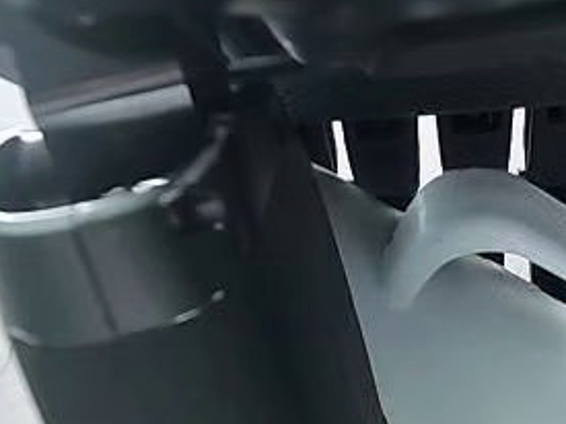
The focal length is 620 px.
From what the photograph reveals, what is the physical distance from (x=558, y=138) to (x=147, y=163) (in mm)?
99

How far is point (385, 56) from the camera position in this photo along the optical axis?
2.34 inches

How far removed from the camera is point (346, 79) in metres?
0.08

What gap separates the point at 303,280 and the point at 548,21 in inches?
1.41

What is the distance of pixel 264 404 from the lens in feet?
0.21

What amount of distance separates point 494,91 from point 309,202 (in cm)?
3.0

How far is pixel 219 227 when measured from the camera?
0.06 metres

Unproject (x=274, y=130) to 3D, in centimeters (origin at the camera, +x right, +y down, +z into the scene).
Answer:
(-0.1, -0.9, 6.9)

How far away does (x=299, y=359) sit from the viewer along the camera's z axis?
67mm

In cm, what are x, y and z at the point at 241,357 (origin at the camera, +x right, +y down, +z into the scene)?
(-0.4, 1.5, 6.3)

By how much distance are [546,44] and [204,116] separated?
33mm

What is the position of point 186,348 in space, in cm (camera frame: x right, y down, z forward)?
(-0.9, 1.3, 6.2)

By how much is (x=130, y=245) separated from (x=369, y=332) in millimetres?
60

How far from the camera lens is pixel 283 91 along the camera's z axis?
76mm

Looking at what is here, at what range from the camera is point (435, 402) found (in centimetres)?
11.1

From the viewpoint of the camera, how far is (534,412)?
0.375ft

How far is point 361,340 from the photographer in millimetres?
80
